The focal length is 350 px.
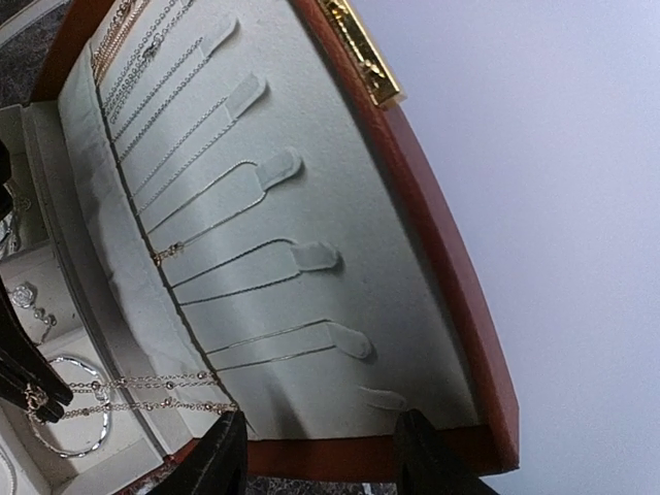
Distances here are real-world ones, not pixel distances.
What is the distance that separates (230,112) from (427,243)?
0.069 meters

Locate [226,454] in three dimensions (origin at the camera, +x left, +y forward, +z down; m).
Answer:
(0.023, 0.075, 0.050)

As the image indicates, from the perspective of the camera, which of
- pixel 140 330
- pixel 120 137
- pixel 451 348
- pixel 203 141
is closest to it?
pixel 451 348

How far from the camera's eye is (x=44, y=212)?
14.7cm

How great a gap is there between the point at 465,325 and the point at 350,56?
0.213 feet

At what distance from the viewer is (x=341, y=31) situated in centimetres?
6.7

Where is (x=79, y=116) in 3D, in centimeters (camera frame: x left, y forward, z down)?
(12.3, 14.3, -6.8)

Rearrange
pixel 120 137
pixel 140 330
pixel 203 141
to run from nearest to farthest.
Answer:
pixel 203 141, pixel 120 137, pixel 140 330

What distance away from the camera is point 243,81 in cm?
9.2

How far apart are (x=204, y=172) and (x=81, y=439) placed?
201mm

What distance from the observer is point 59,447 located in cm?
16.1

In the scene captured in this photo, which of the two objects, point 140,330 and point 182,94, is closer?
point 182,94

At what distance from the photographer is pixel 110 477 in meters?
0.145

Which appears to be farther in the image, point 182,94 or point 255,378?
point 255,378

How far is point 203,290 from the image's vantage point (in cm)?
13.1

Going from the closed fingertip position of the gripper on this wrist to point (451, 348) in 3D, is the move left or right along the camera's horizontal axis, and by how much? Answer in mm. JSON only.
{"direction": "right", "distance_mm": 34}

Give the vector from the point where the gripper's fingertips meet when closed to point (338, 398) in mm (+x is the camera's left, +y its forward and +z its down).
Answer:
(-6, 21, 0)

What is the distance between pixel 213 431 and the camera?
78 mm

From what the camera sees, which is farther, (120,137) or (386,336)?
(120,137)

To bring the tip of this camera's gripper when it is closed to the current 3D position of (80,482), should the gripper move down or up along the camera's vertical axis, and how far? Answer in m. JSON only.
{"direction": "down", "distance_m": 0.091}

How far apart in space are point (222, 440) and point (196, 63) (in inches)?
4.32

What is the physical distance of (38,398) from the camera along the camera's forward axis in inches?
3.40

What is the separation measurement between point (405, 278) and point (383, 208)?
0.062 feet

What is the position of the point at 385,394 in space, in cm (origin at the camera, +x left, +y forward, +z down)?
(-2.0, 10.3, 4.6)

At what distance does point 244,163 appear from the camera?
0.103 m

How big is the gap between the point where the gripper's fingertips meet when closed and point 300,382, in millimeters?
28
